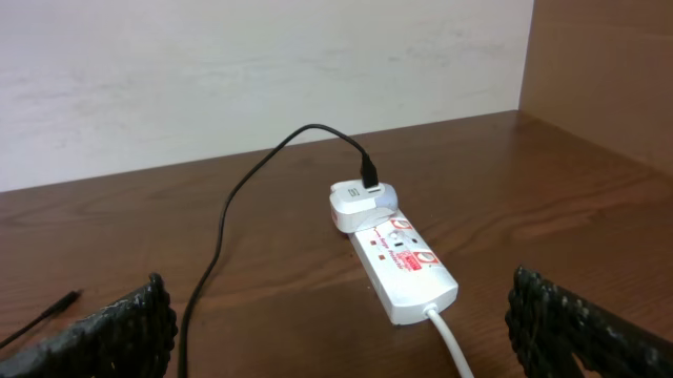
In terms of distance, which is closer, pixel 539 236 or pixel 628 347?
pixel 628 347

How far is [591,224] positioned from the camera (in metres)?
0.375

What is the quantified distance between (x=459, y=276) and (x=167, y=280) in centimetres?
28.9

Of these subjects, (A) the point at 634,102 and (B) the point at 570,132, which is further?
(B) the point at 570,132

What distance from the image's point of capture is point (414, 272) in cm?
29.6

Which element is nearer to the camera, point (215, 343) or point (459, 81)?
point (215, 343)

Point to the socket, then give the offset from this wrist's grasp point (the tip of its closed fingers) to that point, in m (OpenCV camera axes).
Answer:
(405, 266), offset (0.064, 0.035, 0.209)

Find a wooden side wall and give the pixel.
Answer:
(604,72)

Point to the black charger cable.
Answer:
(222, 226)

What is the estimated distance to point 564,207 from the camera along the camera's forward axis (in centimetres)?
40.5

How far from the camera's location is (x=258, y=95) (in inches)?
22.59

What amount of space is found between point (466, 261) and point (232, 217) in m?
0.282

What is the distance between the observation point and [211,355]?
0.270 meters

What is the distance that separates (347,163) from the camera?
548 mm

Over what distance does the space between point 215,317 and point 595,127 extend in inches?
24.77

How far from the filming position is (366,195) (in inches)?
13.96

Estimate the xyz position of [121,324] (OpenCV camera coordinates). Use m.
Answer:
(-0.047, 0.031, 0.075)

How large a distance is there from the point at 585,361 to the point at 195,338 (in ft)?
0.952

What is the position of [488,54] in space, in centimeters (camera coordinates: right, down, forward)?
(29.5, -25.4, 64.4)

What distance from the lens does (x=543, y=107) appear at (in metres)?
0.653
